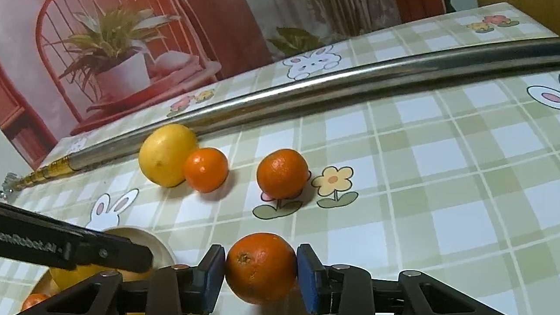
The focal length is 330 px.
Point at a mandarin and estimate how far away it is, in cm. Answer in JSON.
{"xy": [261, 266], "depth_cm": 13.1}
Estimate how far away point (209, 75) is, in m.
0.685
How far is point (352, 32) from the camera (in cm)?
58.8
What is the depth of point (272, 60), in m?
0.653
